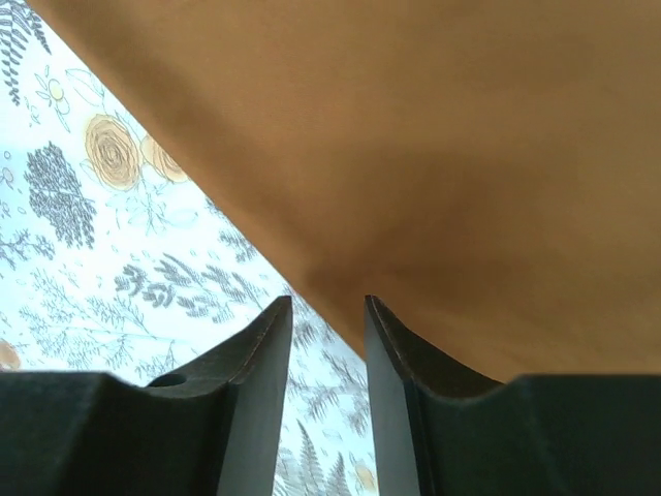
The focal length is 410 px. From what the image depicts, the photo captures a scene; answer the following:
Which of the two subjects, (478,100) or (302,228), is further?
(302,228)

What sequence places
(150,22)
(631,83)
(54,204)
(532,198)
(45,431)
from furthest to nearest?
(54,204)
(150,22)
(532,198)
(631,83)
(45,431)

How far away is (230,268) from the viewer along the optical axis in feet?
0.65

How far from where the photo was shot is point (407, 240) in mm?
153

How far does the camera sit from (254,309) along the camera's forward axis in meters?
0.20

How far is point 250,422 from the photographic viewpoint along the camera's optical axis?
0.241ft

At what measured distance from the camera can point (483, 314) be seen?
152 millimetres

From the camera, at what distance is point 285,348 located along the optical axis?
0.418 feet

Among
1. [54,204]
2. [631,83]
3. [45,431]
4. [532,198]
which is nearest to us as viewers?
[45,431]

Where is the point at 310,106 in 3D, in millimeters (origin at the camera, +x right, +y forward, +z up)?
(-8, 150, 54)

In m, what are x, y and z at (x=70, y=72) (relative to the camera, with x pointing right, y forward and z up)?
(-0.127, 0.196, 0.088)

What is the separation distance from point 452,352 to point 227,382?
0.372ft

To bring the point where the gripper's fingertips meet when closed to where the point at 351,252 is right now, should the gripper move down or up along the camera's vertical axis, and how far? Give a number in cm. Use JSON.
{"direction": "up", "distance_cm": 1.9}

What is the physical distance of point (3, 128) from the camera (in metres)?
0.23

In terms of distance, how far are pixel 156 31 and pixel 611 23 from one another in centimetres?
16.1

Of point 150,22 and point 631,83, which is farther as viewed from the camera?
point 150,22

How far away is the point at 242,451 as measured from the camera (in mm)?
68

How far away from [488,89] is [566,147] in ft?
0.10

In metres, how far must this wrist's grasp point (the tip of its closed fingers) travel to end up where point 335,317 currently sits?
0.03

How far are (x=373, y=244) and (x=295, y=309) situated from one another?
2.12 inches

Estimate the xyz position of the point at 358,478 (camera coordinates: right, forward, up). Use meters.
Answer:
(0.015, 0.214, -0.120)

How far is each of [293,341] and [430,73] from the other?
131 millimetres

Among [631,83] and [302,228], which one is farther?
[302,228]

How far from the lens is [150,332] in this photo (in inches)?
9.62

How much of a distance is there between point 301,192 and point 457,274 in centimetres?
6.8

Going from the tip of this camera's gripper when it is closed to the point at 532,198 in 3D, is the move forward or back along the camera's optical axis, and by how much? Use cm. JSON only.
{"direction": "back", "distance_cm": 1.9}

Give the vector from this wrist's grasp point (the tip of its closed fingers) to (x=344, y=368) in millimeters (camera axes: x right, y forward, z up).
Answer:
(8, 41, -35)
